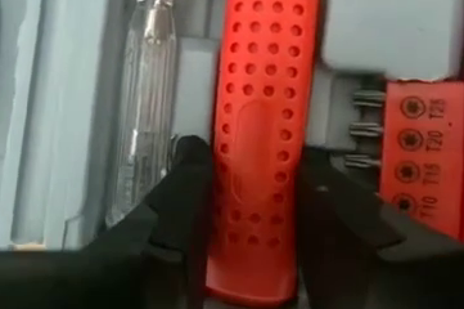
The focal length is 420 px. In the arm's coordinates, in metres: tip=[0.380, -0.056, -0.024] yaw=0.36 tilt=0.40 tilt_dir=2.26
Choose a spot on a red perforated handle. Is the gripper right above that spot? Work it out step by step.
Red perforated handle: at (258, 57)
Going straight down, the gripper lands at: (254, 171)
Offset right in the picture ≈ 0.002 m
Offset up in the picture ≈ 0.028 m
Picture right, in the arm's axes = (cos(yaw), sin(yaw)) = (cos(0.36), sin(0.36)) = (0.936, 0.352)
Picture up, in the arm's axes = (-sin(yaw), cos(yaw)) = (-0.352, 0.936)
Move = offset right * picture right + offset up * picture up = 0.002 * (0.936, 0.352) + 0.028 * (-0.352, 0.936) = (-0.008, 0.027) m
Target = tip + move = (0.380, -0.056) + (-0.008, 0.027) = (0.372, -0.029) m
Distance to move = sqrt((-0.008)^2 + 0.027^2) = 0.028 m
Lined up (within 0.02 m)? 0.028 >= 0.02, so no
